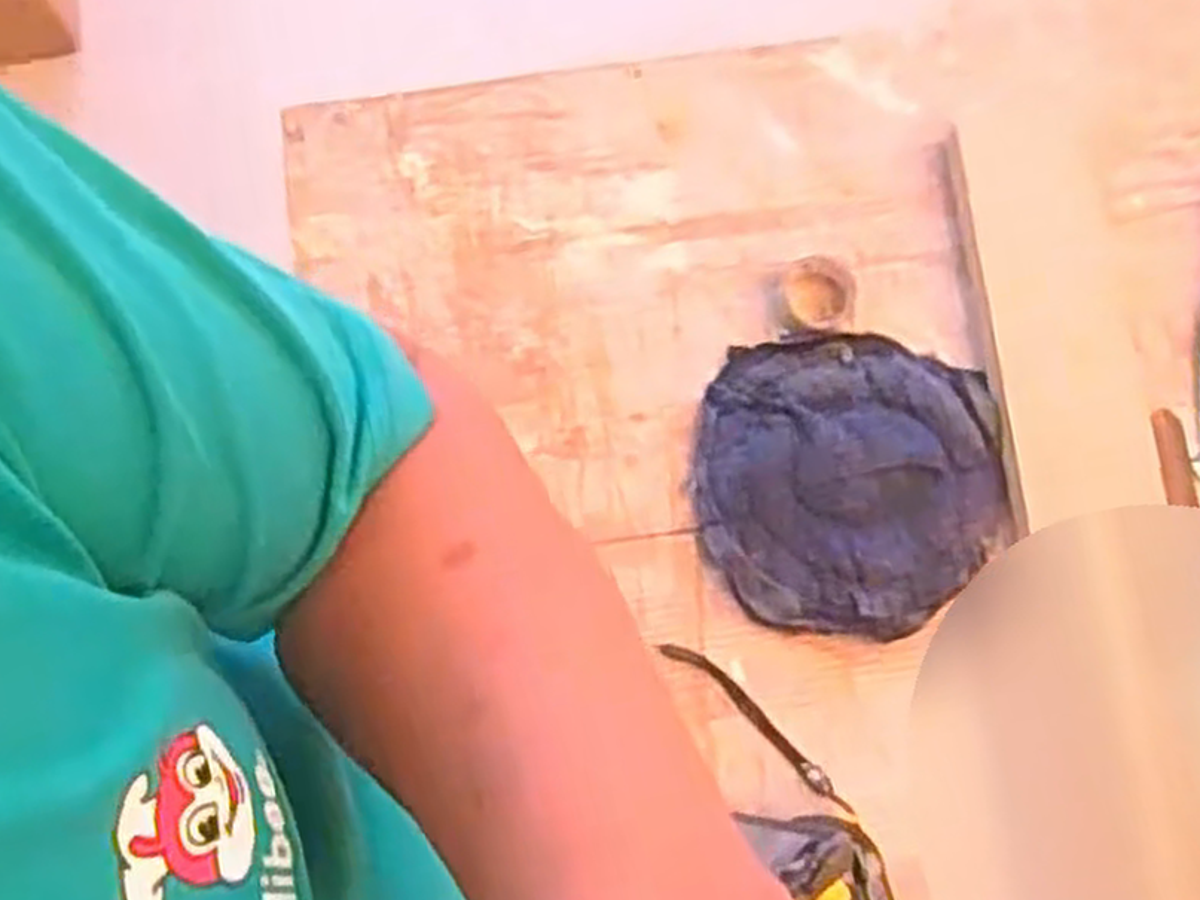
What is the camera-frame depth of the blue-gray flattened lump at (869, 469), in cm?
62.0
